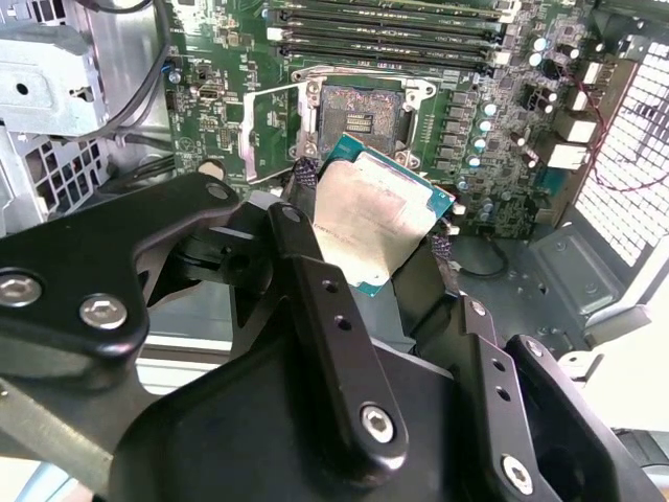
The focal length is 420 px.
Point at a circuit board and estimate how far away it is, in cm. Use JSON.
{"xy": [275, 77], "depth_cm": 29.2}
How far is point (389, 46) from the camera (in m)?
0.276
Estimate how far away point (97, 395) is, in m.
0.062
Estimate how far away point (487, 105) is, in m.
0.293
